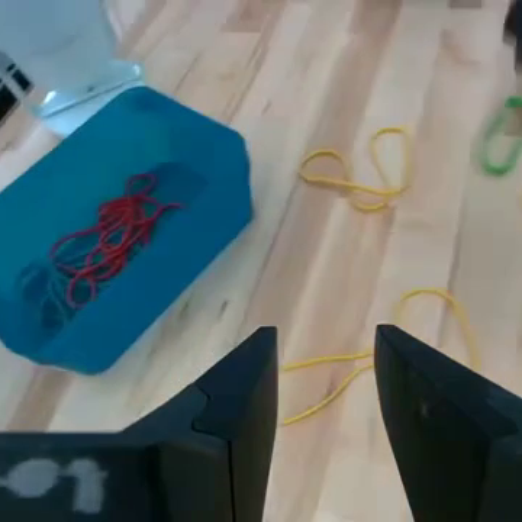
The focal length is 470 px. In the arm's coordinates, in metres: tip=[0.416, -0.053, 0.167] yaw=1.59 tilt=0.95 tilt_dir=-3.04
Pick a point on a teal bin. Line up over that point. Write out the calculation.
Teal bin: at (147, 137)
Where the gripper would land: (348, 482)
Offset right in the picture ≈ -0.141 m
Offset up in the picture ≈ 0.253 m
Picture right, in the arm's axes = (cos(yaw), sin(yaw)) = (cos(1.59), sin(1.59)) = (-0.019, 1.000)
Picture up, in the arm's axes = (-sin(yaw), cos(yaw)) = (-1.000, -0.019)
Move = offset right * picture right + offset up * picture up = -0.141 * (-0.019, 1.000) + 0.253 * (-1.000, -0.019) = (-0.250, -0.146) m
Goal = tip + move = (0.416, -0.053) + (-0.250, -0.146) = (0.166, -0.199) m
Distance to move = sqrt((-0.250)^2 + (-0.146)^2) = 0.290 m
Lined up to begin with (within 0.02 m)? 0.290 >= 0.02, so no
